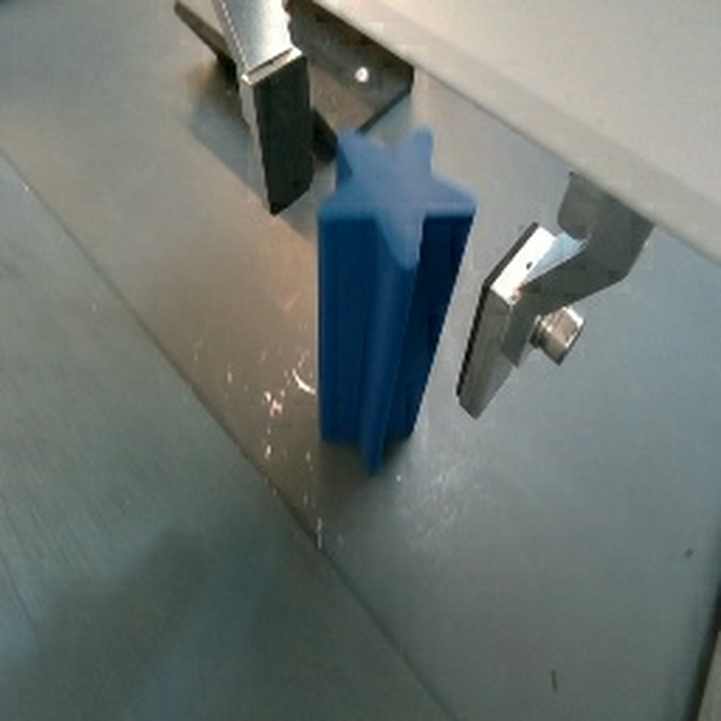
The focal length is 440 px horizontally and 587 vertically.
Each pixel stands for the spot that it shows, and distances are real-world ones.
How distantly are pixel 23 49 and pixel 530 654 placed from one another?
415 mm

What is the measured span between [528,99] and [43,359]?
0.162 meters

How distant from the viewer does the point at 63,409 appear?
0.141 m

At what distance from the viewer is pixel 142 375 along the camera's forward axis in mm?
177

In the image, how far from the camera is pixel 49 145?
0.269 metres

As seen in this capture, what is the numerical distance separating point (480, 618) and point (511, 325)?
10.3cm

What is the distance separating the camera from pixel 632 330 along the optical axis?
0.233 meters

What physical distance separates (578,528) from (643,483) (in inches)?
1.50

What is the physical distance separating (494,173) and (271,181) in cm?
18.3

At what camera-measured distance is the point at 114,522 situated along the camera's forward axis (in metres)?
0.123

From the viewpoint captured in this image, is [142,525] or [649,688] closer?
[142,525]

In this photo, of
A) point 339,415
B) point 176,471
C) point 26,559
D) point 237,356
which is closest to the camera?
point 26,559

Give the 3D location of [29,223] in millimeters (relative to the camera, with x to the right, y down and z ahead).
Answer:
(-156, -49, 210)

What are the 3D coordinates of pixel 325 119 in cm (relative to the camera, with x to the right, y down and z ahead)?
(-1.7, -11.6, 28.1)

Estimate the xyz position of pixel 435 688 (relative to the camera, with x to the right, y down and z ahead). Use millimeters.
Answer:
(30, 90, 159)

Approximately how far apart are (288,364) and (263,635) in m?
0.104

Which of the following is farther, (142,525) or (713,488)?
(713,488)

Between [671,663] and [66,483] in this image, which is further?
[671,663]

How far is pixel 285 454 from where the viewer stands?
0.193 m

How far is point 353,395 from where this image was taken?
6.76 inches

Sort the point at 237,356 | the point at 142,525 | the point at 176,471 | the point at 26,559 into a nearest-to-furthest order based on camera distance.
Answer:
the point at 26,559
the point at 142,525
the point at 176,471
the point at 237,356

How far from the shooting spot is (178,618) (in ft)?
0.377

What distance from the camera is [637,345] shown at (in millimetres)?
229
